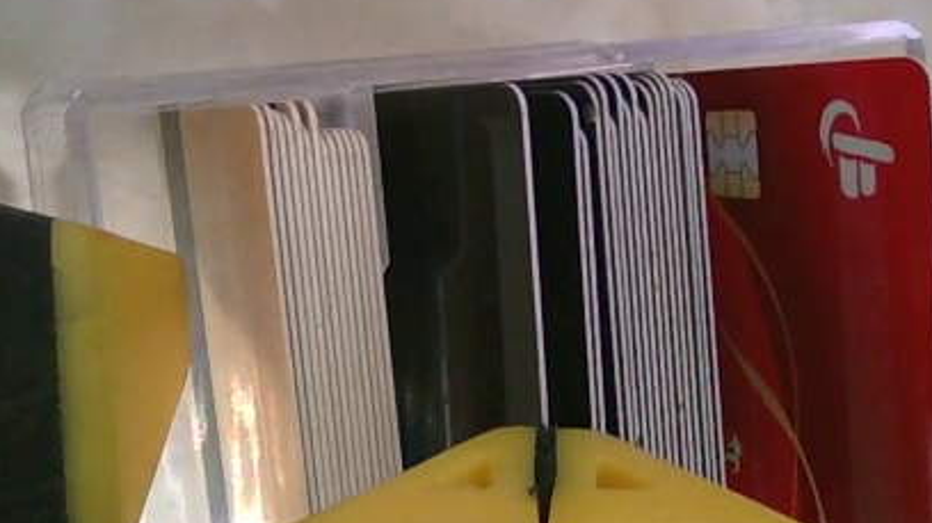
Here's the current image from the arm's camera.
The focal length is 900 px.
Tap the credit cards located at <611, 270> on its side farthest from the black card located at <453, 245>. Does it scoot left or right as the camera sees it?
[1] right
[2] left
2
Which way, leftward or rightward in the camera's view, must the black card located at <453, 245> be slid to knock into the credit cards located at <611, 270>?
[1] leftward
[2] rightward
2
